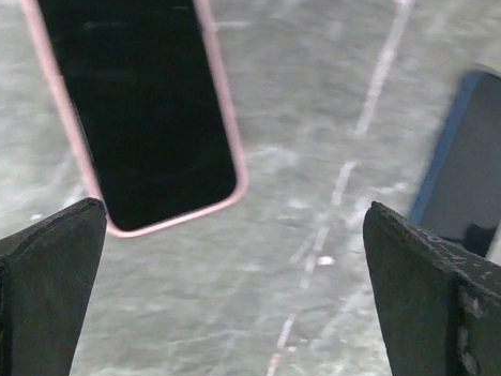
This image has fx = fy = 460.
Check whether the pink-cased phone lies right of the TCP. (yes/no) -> no
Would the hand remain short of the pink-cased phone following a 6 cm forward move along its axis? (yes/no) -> yes
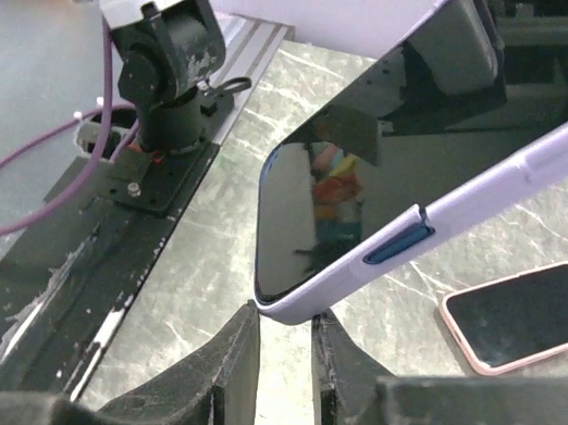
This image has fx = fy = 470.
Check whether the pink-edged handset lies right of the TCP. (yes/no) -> yes
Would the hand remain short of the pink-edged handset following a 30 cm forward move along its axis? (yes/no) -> no
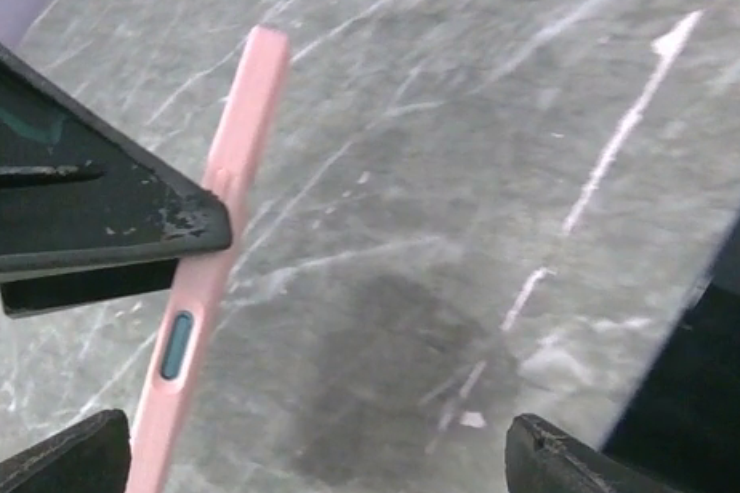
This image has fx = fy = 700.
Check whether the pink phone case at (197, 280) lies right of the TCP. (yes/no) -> no
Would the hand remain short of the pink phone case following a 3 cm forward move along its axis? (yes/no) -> yes
